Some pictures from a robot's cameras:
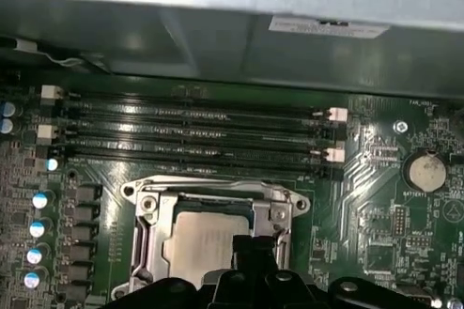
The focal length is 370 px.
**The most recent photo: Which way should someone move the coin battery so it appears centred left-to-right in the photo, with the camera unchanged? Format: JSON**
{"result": "left"}

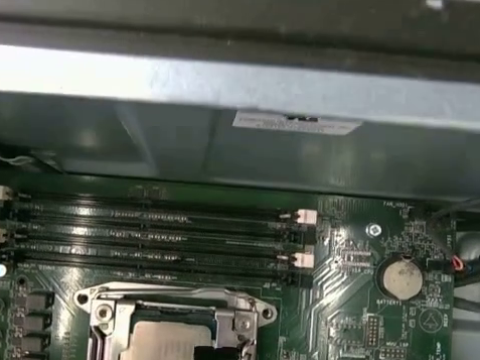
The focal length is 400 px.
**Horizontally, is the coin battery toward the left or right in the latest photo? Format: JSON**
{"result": "right"}

